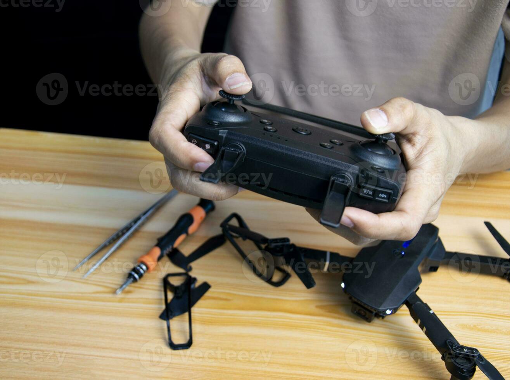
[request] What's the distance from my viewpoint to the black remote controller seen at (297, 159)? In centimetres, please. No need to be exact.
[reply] 41 cm
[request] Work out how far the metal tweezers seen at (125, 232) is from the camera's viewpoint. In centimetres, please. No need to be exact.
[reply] 51 cm
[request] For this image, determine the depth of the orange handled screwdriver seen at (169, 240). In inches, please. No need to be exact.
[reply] 19 in
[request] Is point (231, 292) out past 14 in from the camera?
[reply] yes
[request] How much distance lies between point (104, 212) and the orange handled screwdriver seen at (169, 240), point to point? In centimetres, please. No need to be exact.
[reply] 7 cm
